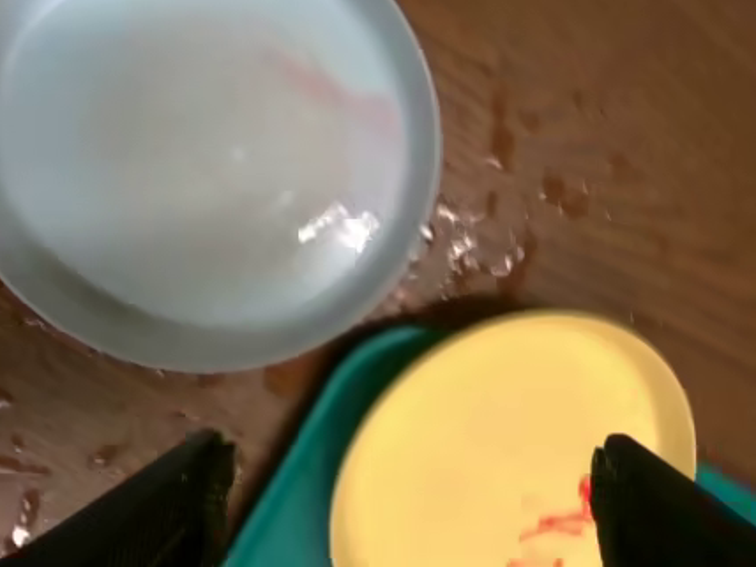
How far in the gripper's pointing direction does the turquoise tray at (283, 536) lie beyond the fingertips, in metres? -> 0.107 m.
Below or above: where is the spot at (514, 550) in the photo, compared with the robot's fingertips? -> Below.
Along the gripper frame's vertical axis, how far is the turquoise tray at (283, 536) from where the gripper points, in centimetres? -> Down 15.8 cm.
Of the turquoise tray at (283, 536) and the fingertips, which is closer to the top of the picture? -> The fingertips.
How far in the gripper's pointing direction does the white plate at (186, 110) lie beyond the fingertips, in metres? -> 0.163 m.
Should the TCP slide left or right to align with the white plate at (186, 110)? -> Left.
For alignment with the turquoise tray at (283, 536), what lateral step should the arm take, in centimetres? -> Left 5.9 cm.
